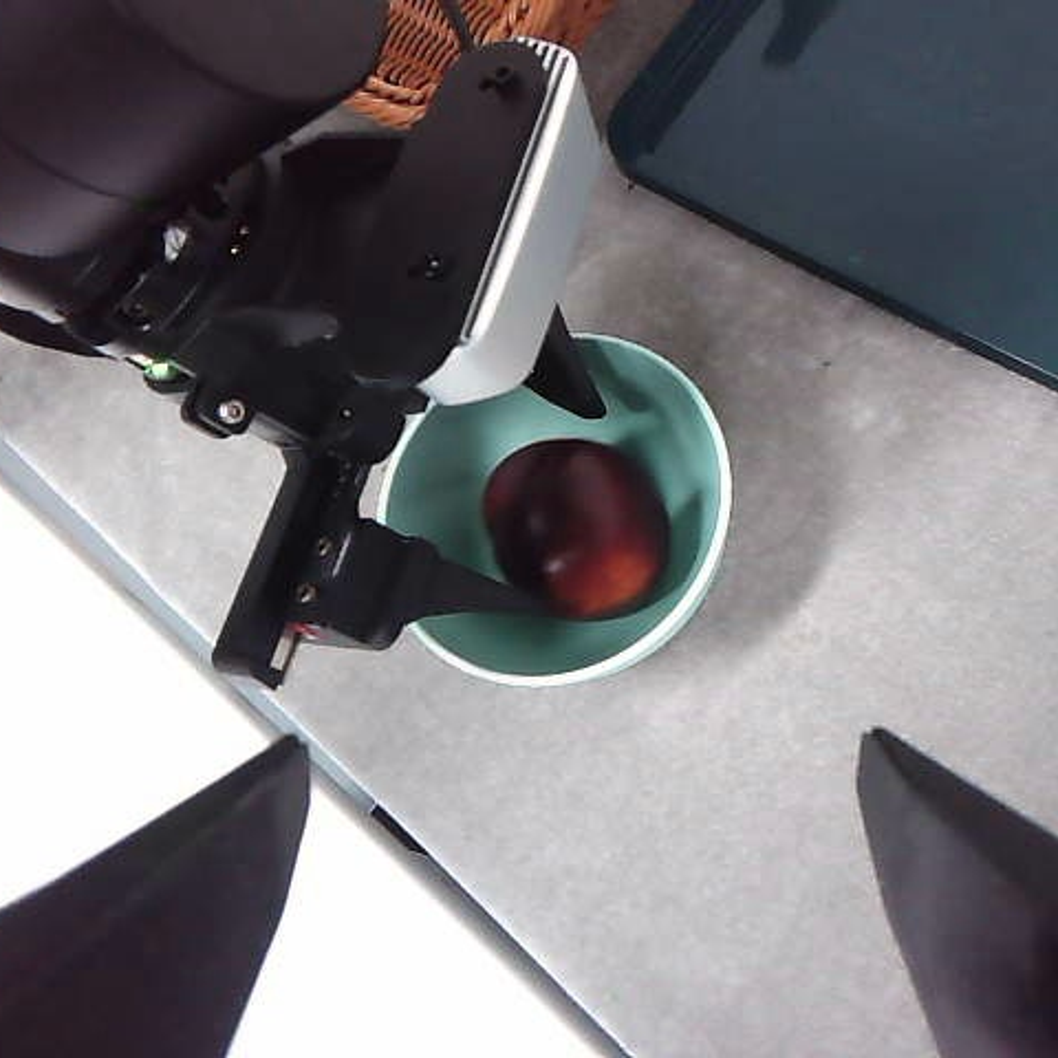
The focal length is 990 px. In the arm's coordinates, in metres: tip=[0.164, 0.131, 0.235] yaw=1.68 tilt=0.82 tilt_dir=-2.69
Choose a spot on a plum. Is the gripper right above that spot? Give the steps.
Plum: pixel (578, 532)
Where the gripper would land: (815, 873)
Gap right in the image ~ -0.054 m
Gap up in the image ~ 0.093 m
Image right, in the arm's axes = (cos(yaw), sin(yaw)) = (cos(1.68), sin(1.68)) = (-0.109, 0.994)
Image up, in the arm's axes = (-sin(yaw), cos(yaw)) = (-0.994, -0.109)
Move = gap right * image right + gap up * image up = -0.054 * (-0.109, 0.994) + 0.093 * (-0.994, -0.109) = (-0.087, -0.064) m
Target = tip + move = (0.164, 0.131) + (-0.087, -0.064) = (0.077, 0.067) m
Length of the move = sqrt((-0.087)**2 + (-0.064)**2) = 0.108 m
Lined up (within 0.02 m)? 0.108 >= 0.02, so no
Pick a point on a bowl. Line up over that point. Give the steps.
Bowl: pixel (677, 441)
Where the gripper would land: (815, 873)
Gap right in the image ~ -0.030 m
Gap up in the image ~ 0.137 m
Image right, in the arm's axes = (cos(yaw), sin(yaw)) = (cos(1.68), sin(1.68)) = (-0.109, 0.994)
Image up, in the arm's axes = (-sin(yaw), cos(yaw)) = (-0.994, -0.109)
Move = gap right * image right + gap up * image up = -0.030 * (-0.109, 0.994) + 0.137 * (-0.994, -0.109) = (-0.133, -0.045) m
Target = tip + move = (0.164, 0.131) + (-0.133, -0.045) = (0.031, 0.086) m
Length of the move = sqrt((-0.133)**2 + (-0.045)**2) = 0.140 m
Lined up to begin with (within 0.02 m)? 0.140 >= 0.02, so no
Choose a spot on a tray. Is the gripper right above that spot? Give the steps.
Tray: pixel (964, 155)
Where the gripper would land: (815, 873)
Gap right in the image ~ 0.076 m
Gap up in the image ~ 0.248 m
Image right, in the arm's axes = (cos(yaw), sin(yaw)) = (cos(1.68), sin(1.68)) = (-0.109, 0.994)
Image up, in the arm's axes = (-sin(yaw), cos(yaw)) = (-0.994, -0.109)
Move = gap right * image right + gap up * image up = 0.076 * (-0.109, 0.994) + 0.248 * (-0.994, -0.109) = (-0.255, 0.049) m
Target = tip + move = (0.164, 0.131) + (-0.255, 0.049) = (-0.091, 0.180) m
Length of the move = sqrt((-0.255)**2 + 0.049**2) = 0.260 m
Lined up (within 0.02 m)? 0.260 >= 0.02, so no
